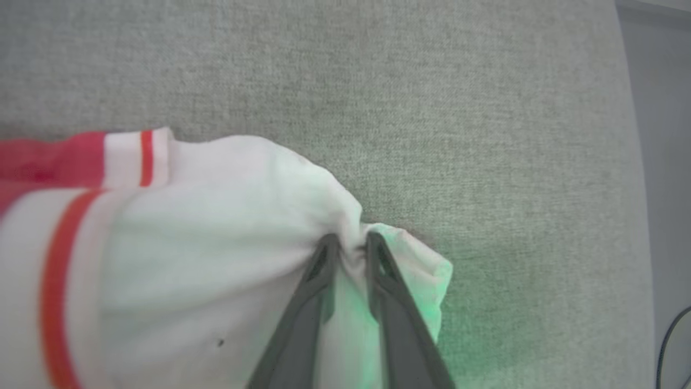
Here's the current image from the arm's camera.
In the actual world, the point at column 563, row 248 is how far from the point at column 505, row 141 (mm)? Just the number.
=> 55
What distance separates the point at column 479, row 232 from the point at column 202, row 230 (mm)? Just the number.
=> 105
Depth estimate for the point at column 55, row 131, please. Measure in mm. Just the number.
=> 88
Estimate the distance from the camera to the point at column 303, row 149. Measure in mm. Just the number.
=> 102
